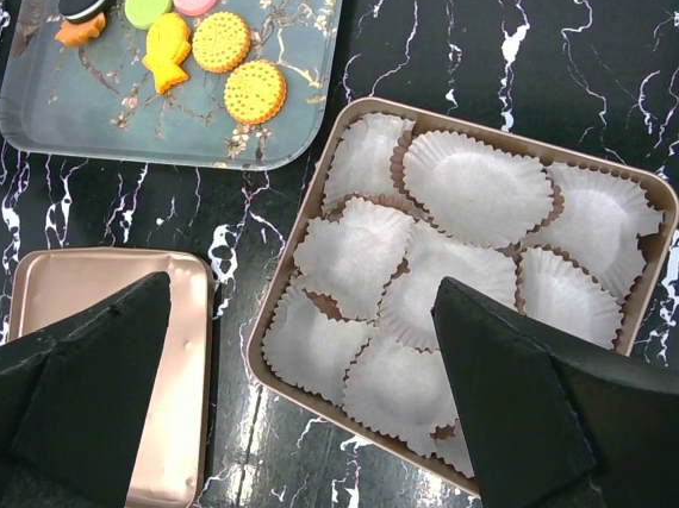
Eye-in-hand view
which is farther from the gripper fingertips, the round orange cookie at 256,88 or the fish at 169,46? fish
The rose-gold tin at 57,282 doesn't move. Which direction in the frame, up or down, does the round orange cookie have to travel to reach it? down
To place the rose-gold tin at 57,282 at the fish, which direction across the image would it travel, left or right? right
